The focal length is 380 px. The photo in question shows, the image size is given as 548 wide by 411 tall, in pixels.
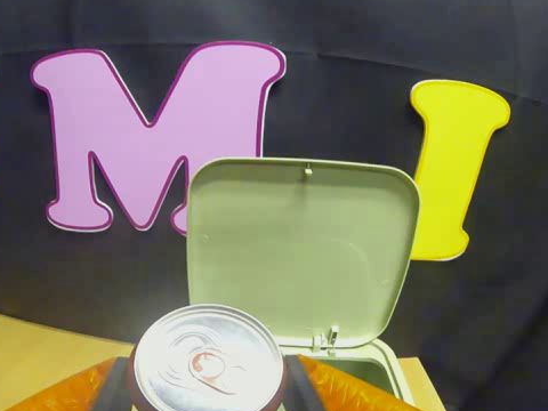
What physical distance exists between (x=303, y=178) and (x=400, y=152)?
228 mm

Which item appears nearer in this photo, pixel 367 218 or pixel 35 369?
pixel 367 218

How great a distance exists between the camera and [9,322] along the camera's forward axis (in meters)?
0.63

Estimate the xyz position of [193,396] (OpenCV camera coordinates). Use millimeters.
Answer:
(-25, 77, 111)

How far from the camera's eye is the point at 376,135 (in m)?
0.44

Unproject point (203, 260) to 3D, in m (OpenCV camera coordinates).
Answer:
(-0.059, 0.054, 0.307)

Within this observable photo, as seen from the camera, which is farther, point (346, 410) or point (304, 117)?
point (304, 117)

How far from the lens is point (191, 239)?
0.30 m

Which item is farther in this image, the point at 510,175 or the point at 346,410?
the point at 510,175

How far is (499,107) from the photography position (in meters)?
0.42

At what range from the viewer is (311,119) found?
0.44 m

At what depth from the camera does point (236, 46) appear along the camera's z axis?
406mm

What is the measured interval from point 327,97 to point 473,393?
0.76m

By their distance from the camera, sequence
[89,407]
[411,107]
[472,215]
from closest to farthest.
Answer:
[89,407]
[411,107]
[472,215]

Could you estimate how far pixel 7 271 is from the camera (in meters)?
0.54

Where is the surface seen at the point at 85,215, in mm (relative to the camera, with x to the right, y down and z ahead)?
(-279, 16, 492)

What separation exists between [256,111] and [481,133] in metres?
0.31

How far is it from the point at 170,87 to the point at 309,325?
34.9 centimetres

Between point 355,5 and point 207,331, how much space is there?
444 millimetres

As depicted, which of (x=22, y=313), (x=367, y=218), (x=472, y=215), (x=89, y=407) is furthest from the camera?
(x=22, y=313)

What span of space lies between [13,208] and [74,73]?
27.6 centimetres

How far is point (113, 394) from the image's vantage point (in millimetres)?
102

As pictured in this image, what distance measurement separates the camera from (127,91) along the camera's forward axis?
1.382 feet
